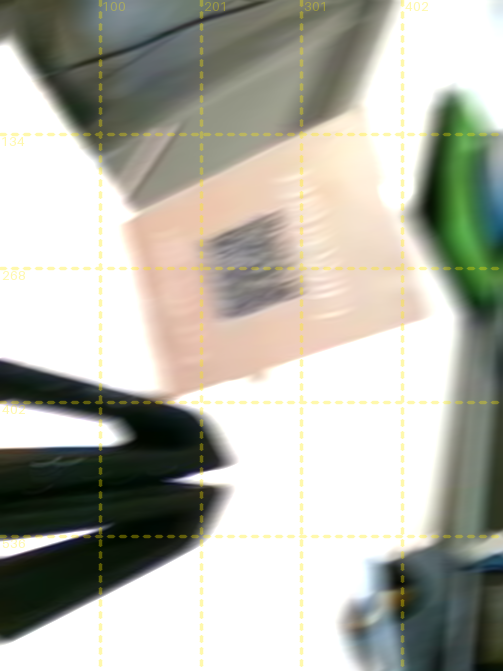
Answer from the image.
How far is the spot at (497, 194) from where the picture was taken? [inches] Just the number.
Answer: 40.4
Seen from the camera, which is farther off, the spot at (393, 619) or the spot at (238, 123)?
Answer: spot at (238, 123)
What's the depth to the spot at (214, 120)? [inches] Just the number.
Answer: 50.1
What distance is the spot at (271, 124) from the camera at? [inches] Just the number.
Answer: 44.4
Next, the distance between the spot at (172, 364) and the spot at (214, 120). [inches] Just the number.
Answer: 33.4
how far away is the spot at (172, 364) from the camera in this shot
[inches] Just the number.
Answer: 18.9
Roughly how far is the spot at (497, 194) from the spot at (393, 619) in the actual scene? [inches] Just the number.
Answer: 22.4
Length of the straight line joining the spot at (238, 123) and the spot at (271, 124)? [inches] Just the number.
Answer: 3.3
